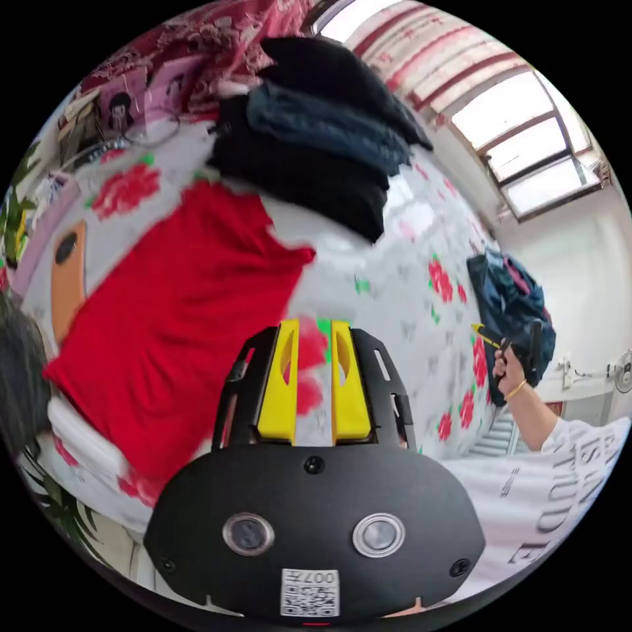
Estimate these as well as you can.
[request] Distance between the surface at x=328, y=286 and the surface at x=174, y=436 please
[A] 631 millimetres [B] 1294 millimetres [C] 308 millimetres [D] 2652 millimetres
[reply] C
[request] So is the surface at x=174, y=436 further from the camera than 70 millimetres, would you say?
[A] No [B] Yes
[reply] B
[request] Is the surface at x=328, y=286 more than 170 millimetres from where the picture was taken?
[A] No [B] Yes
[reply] B
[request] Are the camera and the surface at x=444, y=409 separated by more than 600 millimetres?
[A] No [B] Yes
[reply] A
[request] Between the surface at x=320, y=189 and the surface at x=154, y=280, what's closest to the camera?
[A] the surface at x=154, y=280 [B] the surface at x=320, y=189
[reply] A
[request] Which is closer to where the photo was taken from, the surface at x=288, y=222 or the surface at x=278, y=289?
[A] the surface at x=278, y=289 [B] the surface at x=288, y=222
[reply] A
